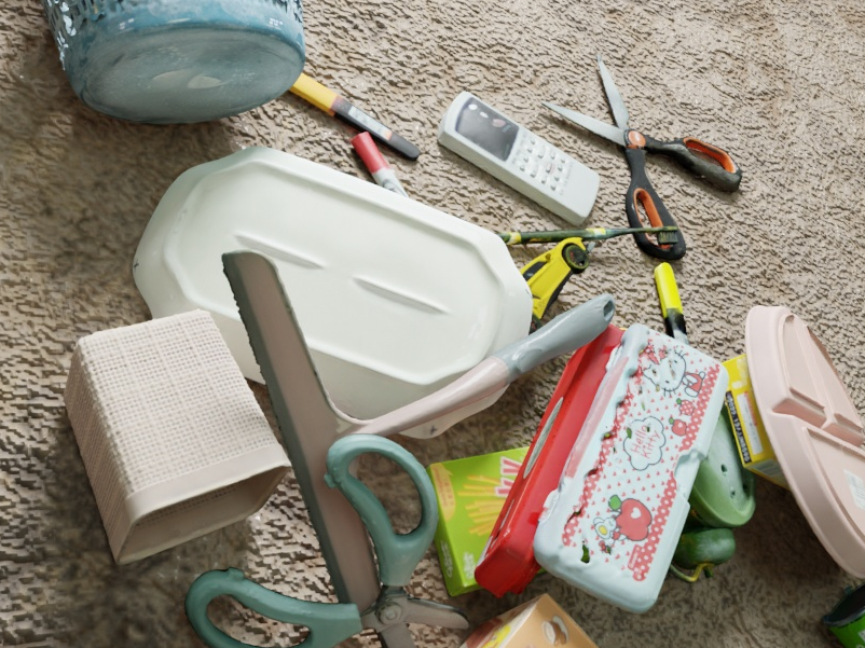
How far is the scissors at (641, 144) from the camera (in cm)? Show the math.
Edge pixels: (544, 102), (685, 245)
Physical span parallel to the image plane ~ 19.0 cm
Span in pixels = sqrt((685 - 544)**2 + (245 - 102)**2) = 201 px
Focal length ~ 990 px
Distance = focal length * physical span / span in pixels = 990 * 19.0 / 201 = 93.6 cm
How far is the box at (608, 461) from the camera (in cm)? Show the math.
Edge pixels: (635, 324), (522, 587)
Physical span parallel to the image plane ~ 18.9 cm
Span in pixels = sqrt((635 - 522)**2 + (587 - 324)**2) = 286 px
Distance = focal length * physical span / span in pixels = 990 * 18.9 / 286 = 65.4 cm
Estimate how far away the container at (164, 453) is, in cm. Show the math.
Edge pixels: (134, 324), (204, 535)
Physical span parallel to the image plane ~ 12.8 cm
Span in pixels = sqrt((204 - 134)**2 + (535 - 324)**2) = 222 px
Distance = focal length * physical span / span in pixels = 990 * 12.8 / 222 = 57.1 cm
